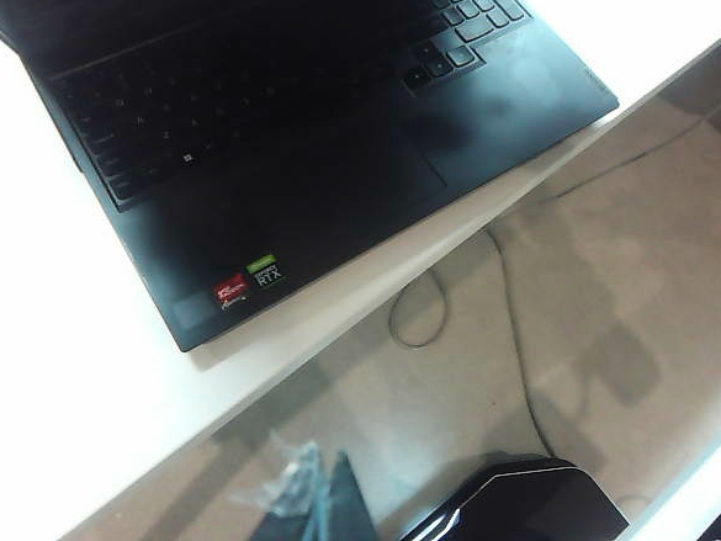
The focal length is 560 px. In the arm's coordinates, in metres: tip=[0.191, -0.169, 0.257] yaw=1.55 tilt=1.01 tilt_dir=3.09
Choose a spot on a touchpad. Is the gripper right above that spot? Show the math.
Touchpad: pixel (332, 170)
Going straight down, the gripper lands at: (332, 526)
Gap right in the picture ≈ -0.014 m
Gap up in the picture ≈ 0.212 m
Picture right, in the arm's axes = (cos(yaw), sin(yaw)) = (cos(1.55), sin(1.55)) = (0.021, 1.000)
Picture up, in the arm's axes = (-sin(yaw), cos(yaw)) = (-1.000, 0.021)
Move = gap right × picture right + gap up × picture up = -0.014 × (0.021, 1.000) + 0.212 × (-1.000, 0.021) = (-0.212, -0.010) m
Target = tip + move = (0.191, -0.169) + (-0.212, -0.010) = (-0.021, -0.179) m
Length of the move = √((-0.212)² + (-0.010)²) = 0.212 m
Lined up (within 0.02 m)? 0.212 ≥ 0.02, so no
